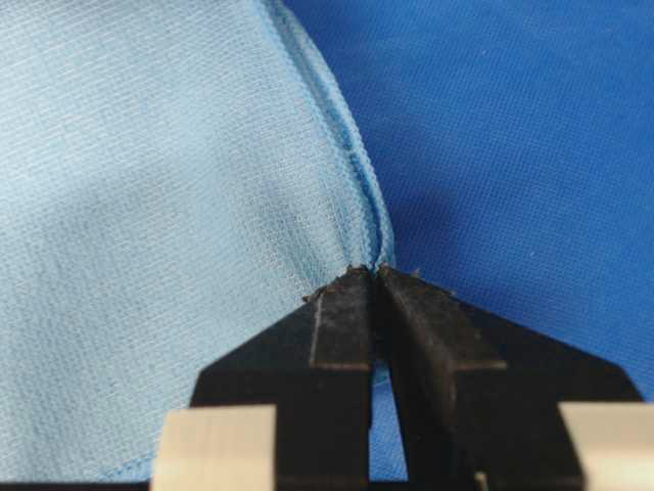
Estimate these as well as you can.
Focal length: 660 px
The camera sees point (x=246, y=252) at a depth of 6.9in.
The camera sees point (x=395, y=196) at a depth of 7.3in.
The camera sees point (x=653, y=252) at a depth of 7.4in.
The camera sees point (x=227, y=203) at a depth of 6.9in.
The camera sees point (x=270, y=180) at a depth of 6.9in.
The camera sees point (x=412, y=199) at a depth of 7.3in.
